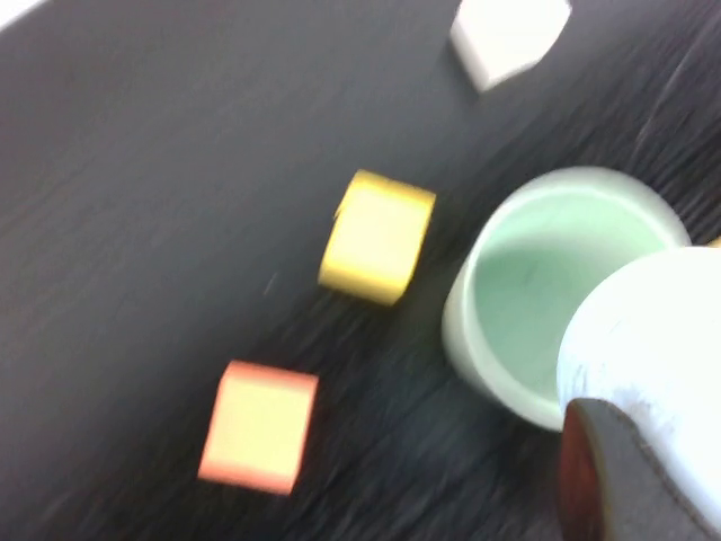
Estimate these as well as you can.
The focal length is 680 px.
Give the 3D distance separating the surface at column 699, row 203 and the surface at column 551, row 300.
Answer:
About 100 millimetres.
Depth reading at the surface at column 222, row 78?
Answer:
About 341 millimetres.
Give me the direct distance from the surface at column 441, row 188 to the surface at column 460, row 150.
Answer:
About 23 millimetres.
How far off is the surface at column 687, row 227 from the surface at column 542, row 58?
Answer:
About 113 millimetres.
What's the camera's distance to the surface at column 687, row 227?
Answer:
About 344 millimetres.
depth from camera for the surface at column 542, row 58
Answer:
About 359 millimetres.
